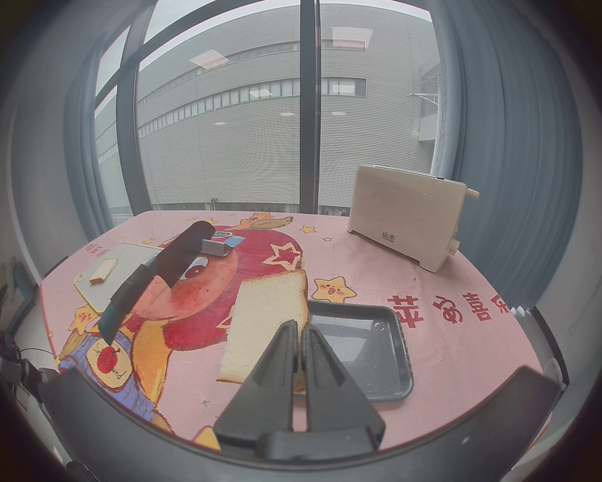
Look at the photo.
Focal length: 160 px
Input: Which lies at a shorter distance from the camera: the plate at pixel 376,370 or the bread at pixel 266,323?
Output: The bread is nearer.
Input: Which lies at a shorter distance from the camera: pixel 406,305 or pixel 197,338?
Output: Pixel 197,338 is nearer.
Input: Which lies at a shorter distance from the camera: pixel 265,129 or pixel 207,217?
Output: Pixel 207,217 is nearer.
Input: Which lies at a shorter distance from the camera: pixel 417,222 or pixel 313,302?
Output: Pixel 313,302 is nearer.
Input: the depth at pixel 281,258? No need to be exact.
Output: 0.30 meters or so.
Input: Roughly how far is the plate at pixel 376,370 from pixel 417,222 in the actual scene? No need to be exact.
Output: About 0.25 meters apart.
Input: Checking: how far is pixel 207,217 from the bread at pixel 266,323? No need to be exact.
Output: ~0.51 meters
